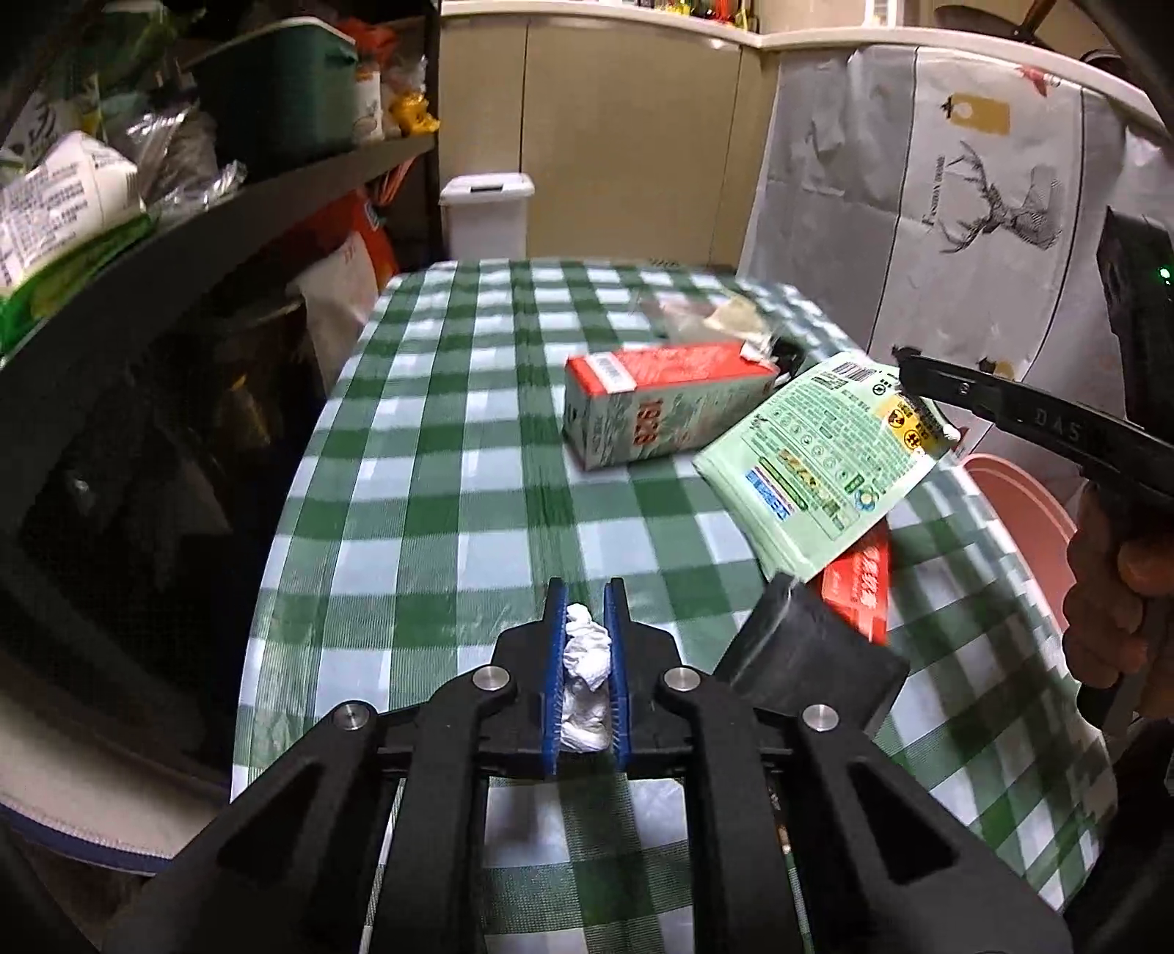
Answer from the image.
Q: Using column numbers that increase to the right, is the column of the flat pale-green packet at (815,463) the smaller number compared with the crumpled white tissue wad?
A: No.
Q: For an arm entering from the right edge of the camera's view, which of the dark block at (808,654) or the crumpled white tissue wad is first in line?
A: The dark block.
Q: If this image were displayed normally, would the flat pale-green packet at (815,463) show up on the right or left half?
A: Right.
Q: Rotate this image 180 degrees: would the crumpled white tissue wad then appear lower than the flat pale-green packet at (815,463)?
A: No.
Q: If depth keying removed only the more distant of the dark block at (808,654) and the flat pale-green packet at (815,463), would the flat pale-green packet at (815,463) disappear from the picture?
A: Yes.
